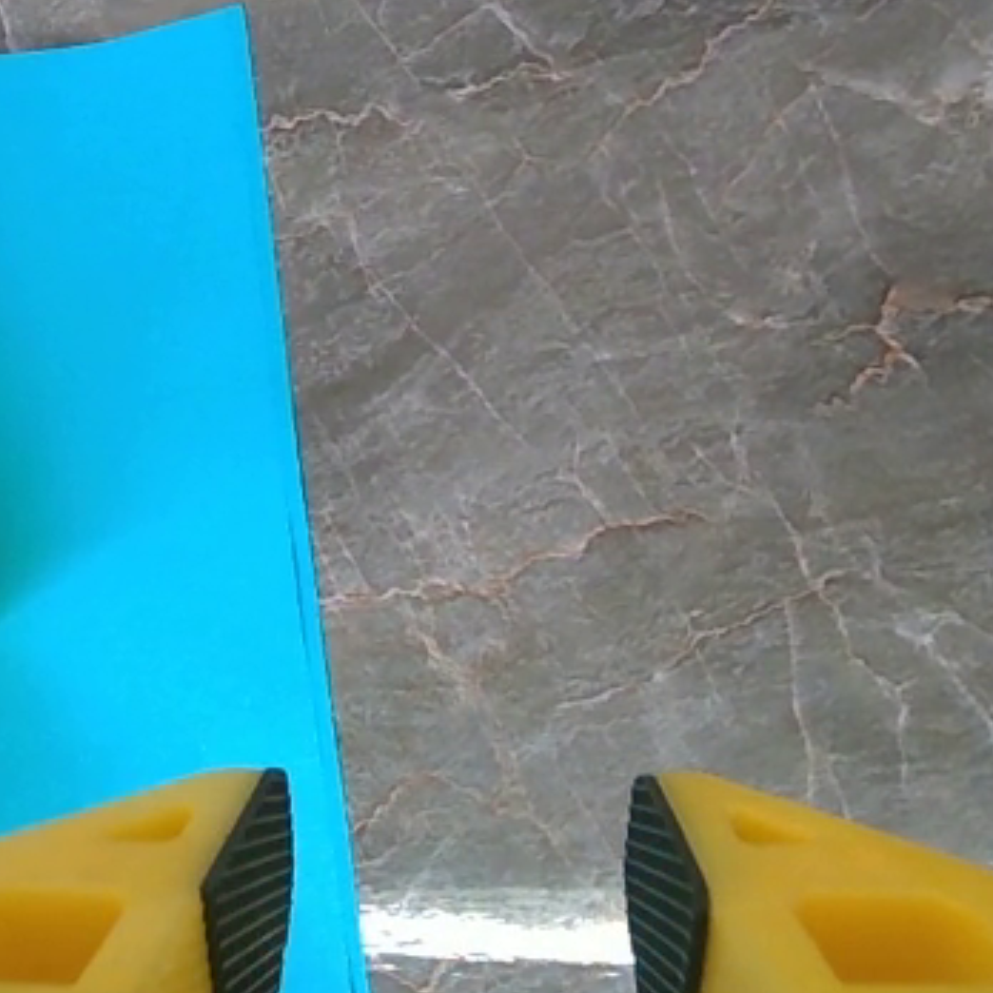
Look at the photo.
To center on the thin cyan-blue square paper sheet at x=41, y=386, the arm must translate left.
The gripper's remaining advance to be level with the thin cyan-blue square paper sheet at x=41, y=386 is 0.096 meters.
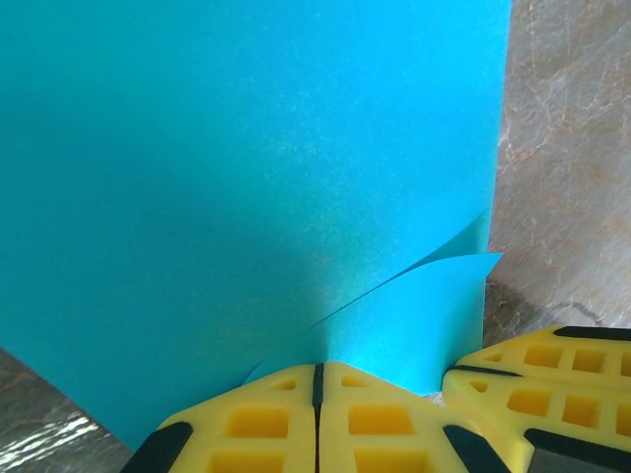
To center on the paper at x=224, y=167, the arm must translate left.
